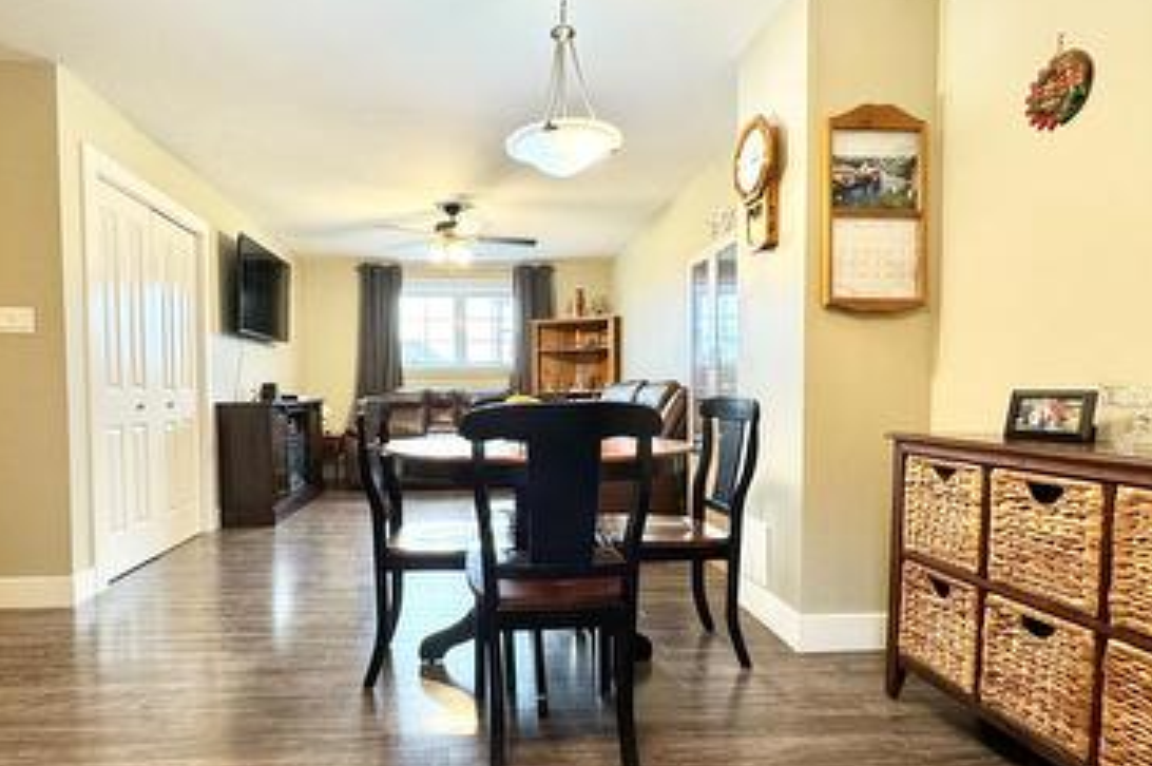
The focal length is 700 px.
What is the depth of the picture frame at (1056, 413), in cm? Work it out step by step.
Opposite edges: (1005, 416), (1095, 416)
Physical size ≈ 23.8 cm
Size in the image = 1095 - 1005 = 90 px
Distance from the camera = focal length × physical size / size in the image = 700 × 23.8 / 90 = 185.1 cm
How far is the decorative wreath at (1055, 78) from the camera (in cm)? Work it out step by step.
Opposite edges: (1084, 48), (1033, 130)
Physical size ≈ 27.4 cm
Size in the image = √((1084 - 1033)² + (130 - 48)²) = 97 px
Distance from the camera = focal length × physical size / size in the image = 700 × 27.4 / 97 = 197.7 cm
